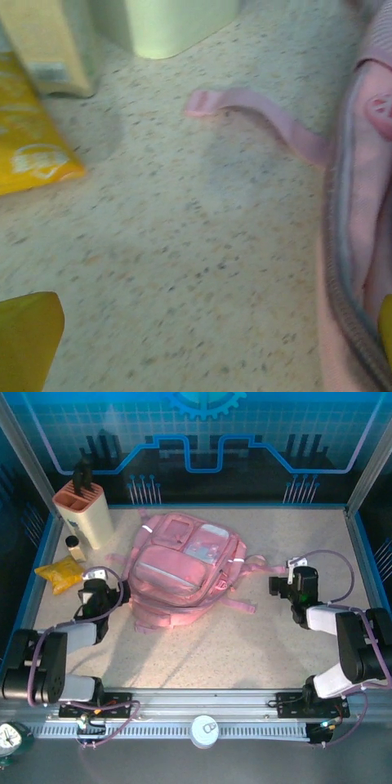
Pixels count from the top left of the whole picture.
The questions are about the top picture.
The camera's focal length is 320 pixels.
Question: How far away is the yellow packet at (2, 123) from the hand's fingertips? Round it. Tell me briefly.
Answer: Close to 15 centimeters.

